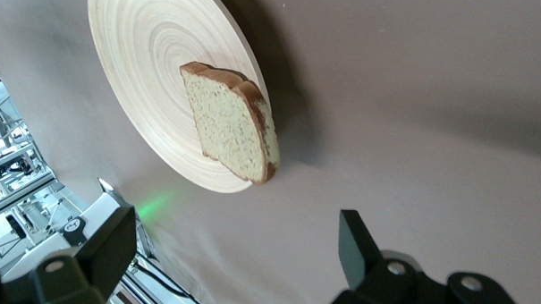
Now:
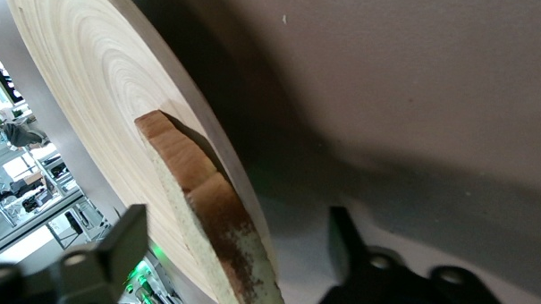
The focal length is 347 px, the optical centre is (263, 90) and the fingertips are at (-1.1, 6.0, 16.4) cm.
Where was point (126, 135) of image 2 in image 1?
[156, 86]
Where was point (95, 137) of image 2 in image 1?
[127, 90]
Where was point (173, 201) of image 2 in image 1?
[206, 113]
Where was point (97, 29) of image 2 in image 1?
[159, 9]
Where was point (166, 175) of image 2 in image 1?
[212, 88]
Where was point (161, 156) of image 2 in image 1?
[209, 78]
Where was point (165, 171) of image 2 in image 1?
[212, 85]
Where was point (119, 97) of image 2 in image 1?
[158, 58]
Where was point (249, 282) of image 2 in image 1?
[263, 126]
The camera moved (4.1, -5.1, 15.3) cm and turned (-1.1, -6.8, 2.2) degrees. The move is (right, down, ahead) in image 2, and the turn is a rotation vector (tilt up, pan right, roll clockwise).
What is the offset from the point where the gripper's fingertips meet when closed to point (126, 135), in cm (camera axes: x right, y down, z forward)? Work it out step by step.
In image 1: (156, 86)
Lens distortion: small
Without the rotation = (156, 86) rotated by (1.1, 6.8, -2.2) degrees = (199, 83)
Shift in x = 199 - 126 = 73 px
Pixels from centre = 199 - 263 = -64 px
Depth = (focal length * move right - pixels from centre * move ahead) / shift = (347 * 4.1 - (-64) * 15.3) / 73 = (1422.7 - (-979.2)) / 73 = 2401.9 / 73 = 32.9 cm
Right of the camera = (x - centre x) * depth / focal length = (126 - 263) * 32.9 / 347 = -13.0 cm
Down from the camera = (y - centre y) * depth / focal length = (135 - 90) * 32.9 / 347 = 4.3 cm
From the fingertips = (right, down, depth) - fingertips = (-13.0, 4.3, 32.9) - (-1.1, 6.0, 16.4) = (-11.9, -1.7, 16.5) cm
Between the fingers? no
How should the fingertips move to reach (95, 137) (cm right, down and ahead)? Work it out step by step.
In image 1: (127, 90)
Lens distortion: small
Without the rotation = (127, 90) rotated by (1.1, 6.8, -2.2) degrees = (173, 88)
Shift in x = 173 - 95 = 78 px
Pixels from centre = 173 - 263 = -90 px
Depth = (focal length * move right - pixels from centre * move ahead) / shift = (347 * 4.1 - (-90) * 15.3) / 78 = (1422.7 - (-1377)) / 78 = 2799.7 / 78 = 35.9 cm
Right of the camera = (x - centre x) * depth / focal length = (95 - 263) * 35.9 / 347 = -17.4 cm
Down from the camera = (y - centre y) * depth / focal length = (137 - 90) * 35.9 / 347 = 4.9 cm
From the fingertips = (right, down, depth) - fingertips = (-17.4, 4.9, 35.9) - (-1.1, 6.0, 16.4) = (-16.3, -1.1, 19.5) cm
Between the fingers? no
